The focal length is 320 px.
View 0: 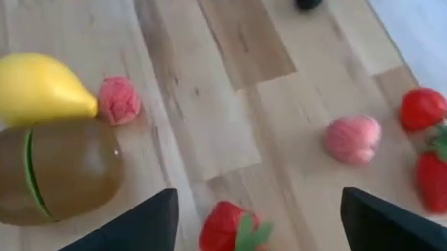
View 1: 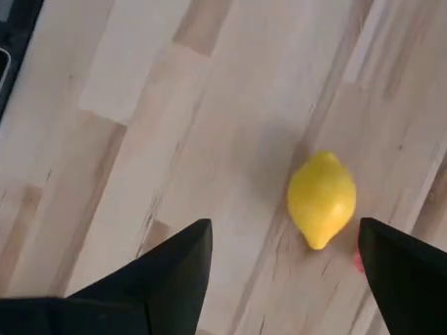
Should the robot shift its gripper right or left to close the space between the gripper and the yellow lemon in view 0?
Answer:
left
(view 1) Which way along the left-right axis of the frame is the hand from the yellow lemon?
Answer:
left
